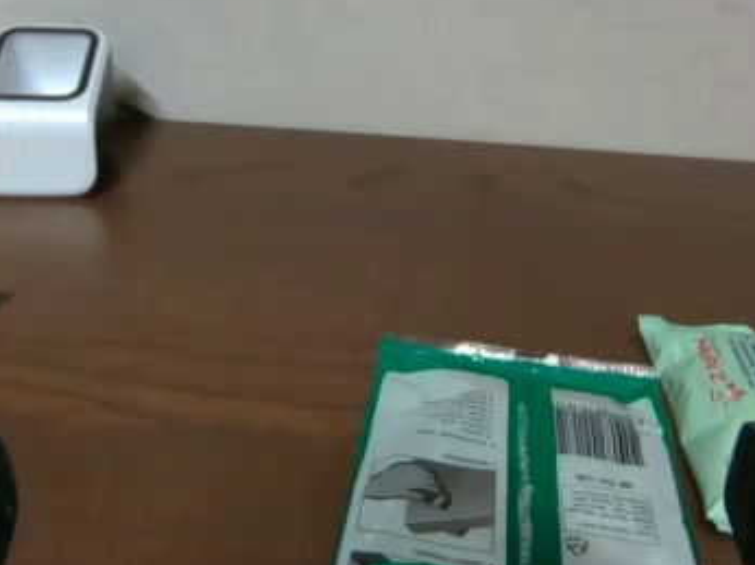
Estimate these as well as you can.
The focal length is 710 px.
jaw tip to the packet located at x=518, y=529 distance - 197 millimetres
